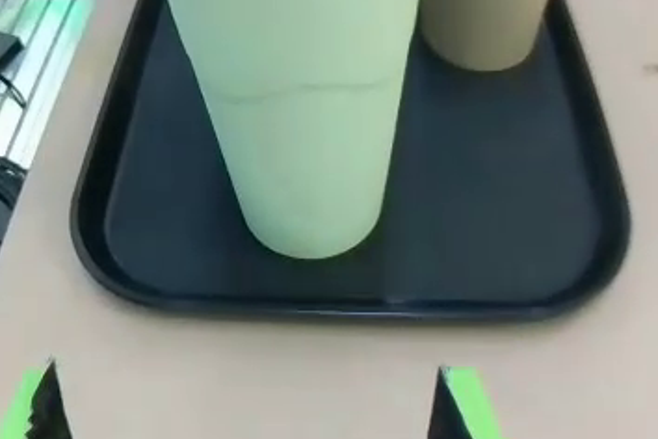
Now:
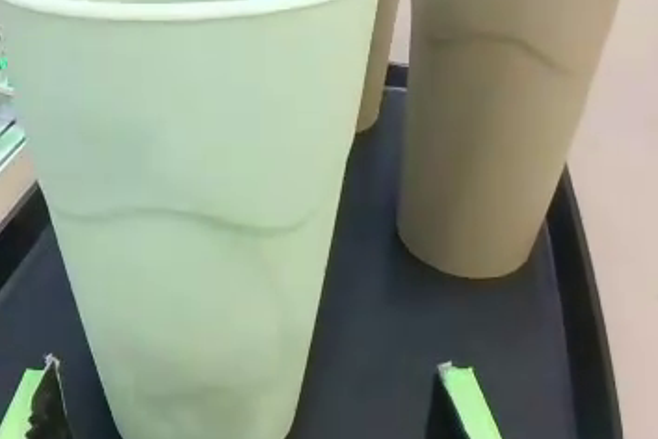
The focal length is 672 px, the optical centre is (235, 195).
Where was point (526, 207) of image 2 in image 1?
[526, 14]
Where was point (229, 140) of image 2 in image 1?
[351, 39]
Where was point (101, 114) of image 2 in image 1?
[268, 38]
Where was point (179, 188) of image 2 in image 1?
[319, 73]
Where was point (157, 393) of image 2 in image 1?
[296, 204]
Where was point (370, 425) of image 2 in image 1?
[436, 198]
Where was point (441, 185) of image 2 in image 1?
[457, 4]
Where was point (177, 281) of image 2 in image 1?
[315, 128]
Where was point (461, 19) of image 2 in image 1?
out of view
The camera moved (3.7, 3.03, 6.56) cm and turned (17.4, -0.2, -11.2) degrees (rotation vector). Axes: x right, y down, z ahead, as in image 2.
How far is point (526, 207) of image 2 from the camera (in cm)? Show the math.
Match in image 1: (526, 14)
Lens distortion: too large to triangulate
Depth ≈ 25.7 cm
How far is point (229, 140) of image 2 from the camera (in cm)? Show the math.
Match in image 1: (351, 39)
Lens distortion: small
With the camera's turn undone = (351, 39) rotated by (-17.4, 0.2, 11.2) degrees = (359, 270)
Parallax in x = 359 − 229 = 130 px
Pixels from centre = 359 − 235 = 124 px
Depth = (focal length × move right − pixels from centre × move ahead) ÷ parallax = (672 × 3.7 − 124 × 6.56) ÷ 130 = (2486.4 − 813.44) ÷ 130 = 1672.96 ÷ 130 = 12.9 cm
